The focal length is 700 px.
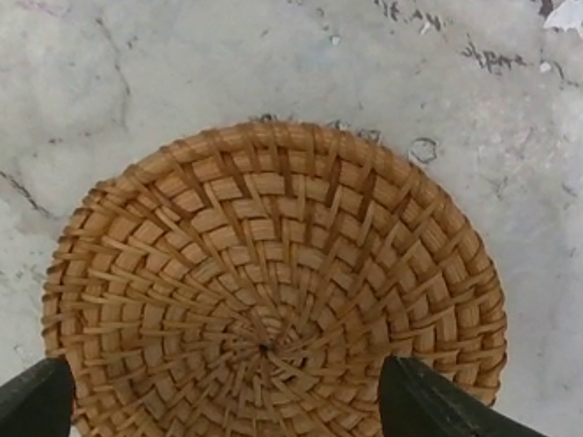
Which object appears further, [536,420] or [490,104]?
[536,420]

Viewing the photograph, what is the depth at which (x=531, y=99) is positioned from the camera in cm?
14.6

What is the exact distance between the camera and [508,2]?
14.1 centimetres

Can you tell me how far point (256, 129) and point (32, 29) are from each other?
0.166 ft

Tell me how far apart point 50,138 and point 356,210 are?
68 millimetres

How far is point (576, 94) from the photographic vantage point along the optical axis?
0.477ft

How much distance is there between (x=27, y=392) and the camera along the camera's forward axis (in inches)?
4.51

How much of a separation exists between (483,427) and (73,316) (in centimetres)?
9.6

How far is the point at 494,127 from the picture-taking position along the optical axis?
14.8 cm

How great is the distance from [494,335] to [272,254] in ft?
0.173

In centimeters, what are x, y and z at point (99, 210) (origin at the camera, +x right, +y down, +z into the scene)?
(-4.2, -0.2, 14.9)

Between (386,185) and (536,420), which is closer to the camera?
(386,185)

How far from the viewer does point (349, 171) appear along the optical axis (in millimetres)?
146

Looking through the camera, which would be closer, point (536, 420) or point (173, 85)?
point (173, 85)

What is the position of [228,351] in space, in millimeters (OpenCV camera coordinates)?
(-15, 31, 159)

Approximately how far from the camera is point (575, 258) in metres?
0.156

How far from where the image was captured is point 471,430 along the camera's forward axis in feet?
0.318

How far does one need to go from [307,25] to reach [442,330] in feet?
0.235

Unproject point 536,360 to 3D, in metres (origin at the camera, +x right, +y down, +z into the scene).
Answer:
(0.058, 0.034, 0.164)

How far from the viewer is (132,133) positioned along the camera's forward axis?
150 mm
